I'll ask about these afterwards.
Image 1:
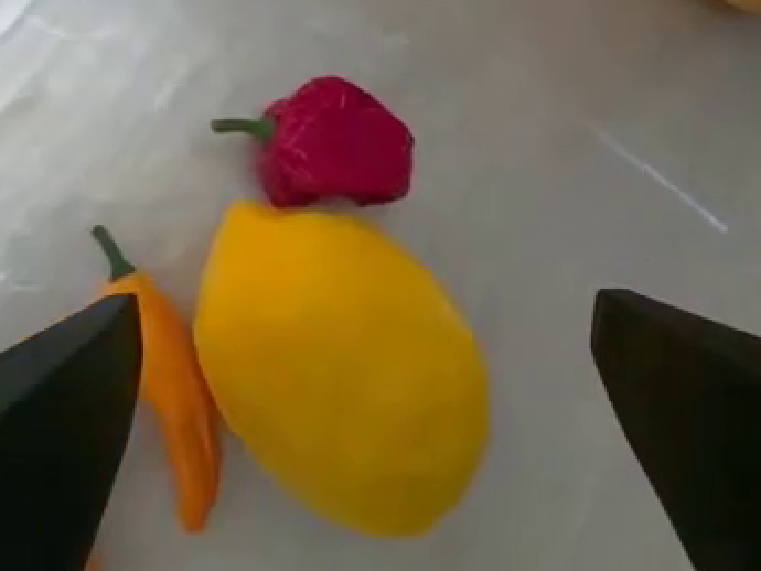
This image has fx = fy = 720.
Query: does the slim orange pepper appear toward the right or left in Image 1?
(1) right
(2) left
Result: 2
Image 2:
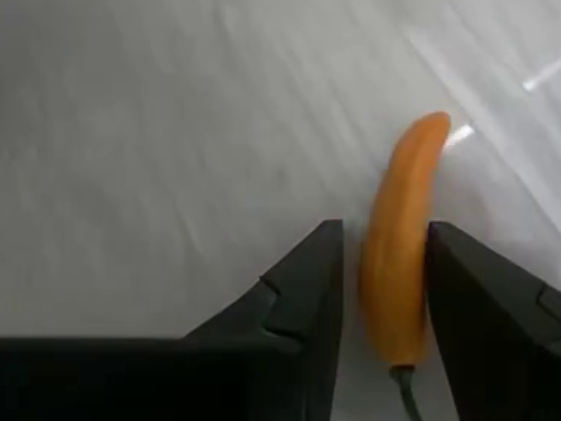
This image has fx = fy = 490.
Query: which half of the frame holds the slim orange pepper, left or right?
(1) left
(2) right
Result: 2
